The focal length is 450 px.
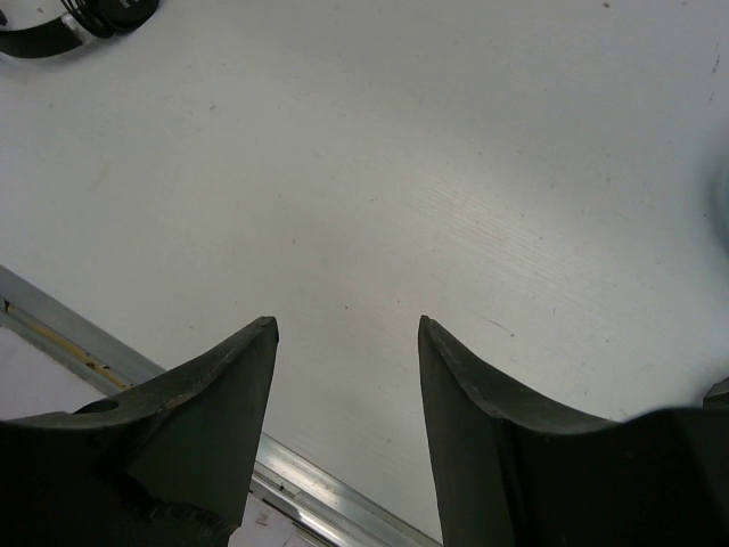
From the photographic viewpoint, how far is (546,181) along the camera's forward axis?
14.61 inches

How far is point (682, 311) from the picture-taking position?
0.34 meters

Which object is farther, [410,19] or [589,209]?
[410,19]

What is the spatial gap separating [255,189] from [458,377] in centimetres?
31.1

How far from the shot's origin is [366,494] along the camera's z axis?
0.31m

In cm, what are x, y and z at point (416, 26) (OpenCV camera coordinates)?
(4.7, -23.4, 40.9)

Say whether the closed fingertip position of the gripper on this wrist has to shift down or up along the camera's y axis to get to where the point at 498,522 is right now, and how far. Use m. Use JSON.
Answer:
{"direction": "down", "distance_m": 0.021}

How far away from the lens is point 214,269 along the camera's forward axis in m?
0.35

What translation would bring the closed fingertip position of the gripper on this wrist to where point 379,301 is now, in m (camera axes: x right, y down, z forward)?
(0.018, 0.000, 0.197)

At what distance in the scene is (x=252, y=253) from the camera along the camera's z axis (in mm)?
356

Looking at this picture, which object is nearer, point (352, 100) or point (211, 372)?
point (211, 372)

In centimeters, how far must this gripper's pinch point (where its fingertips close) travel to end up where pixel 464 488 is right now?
7.3

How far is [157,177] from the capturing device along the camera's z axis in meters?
0.37

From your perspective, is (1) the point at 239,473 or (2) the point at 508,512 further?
(1) the point at 239,473

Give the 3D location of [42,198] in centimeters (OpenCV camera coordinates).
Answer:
(-26.9, -6.8, 36.8)

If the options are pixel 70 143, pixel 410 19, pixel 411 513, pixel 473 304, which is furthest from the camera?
pixel 410 19

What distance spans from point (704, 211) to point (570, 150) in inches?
4.69

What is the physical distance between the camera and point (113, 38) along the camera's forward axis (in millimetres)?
406

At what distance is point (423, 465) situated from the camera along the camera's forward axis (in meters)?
0.32

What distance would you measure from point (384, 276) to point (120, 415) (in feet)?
0.94

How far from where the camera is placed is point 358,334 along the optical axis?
13.40 inches

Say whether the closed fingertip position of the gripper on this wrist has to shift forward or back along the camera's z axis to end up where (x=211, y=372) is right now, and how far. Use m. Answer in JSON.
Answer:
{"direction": "back", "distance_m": 0.053}

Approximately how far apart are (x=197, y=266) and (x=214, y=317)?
0.146 feet

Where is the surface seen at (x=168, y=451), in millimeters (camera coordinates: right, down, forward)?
(-31, 27, 70)

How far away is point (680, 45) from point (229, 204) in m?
0.43

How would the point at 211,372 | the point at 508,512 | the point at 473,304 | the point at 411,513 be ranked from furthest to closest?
the point at 473,304 > the point at 411,513 > the point at 211,372 > the point at 508,512

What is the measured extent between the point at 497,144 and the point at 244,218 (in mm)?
222
